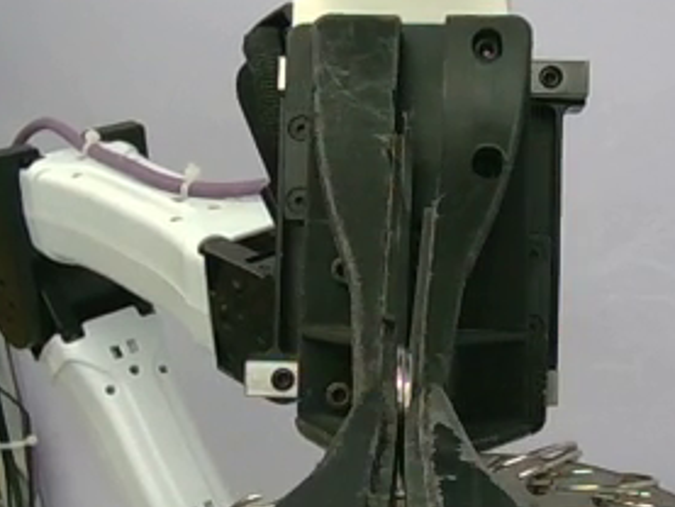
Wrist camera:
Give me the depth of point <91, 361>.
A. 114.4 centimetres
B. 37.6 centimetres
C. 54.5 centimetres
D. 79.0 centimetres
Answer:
C
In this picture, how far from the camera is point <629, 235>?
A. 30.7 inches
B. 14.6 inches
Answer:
A
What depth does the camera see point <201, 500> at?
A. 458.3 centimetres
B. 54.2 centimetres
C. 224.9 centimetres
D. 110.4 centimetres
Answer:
B
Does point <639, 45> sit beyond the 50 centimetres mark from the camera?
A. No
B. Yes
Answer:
B
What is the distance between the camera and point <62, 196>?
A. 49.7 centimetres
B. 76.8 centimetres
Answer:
A
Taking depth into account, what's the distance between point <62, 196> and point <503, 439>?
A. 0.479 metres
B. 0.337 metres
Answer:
B
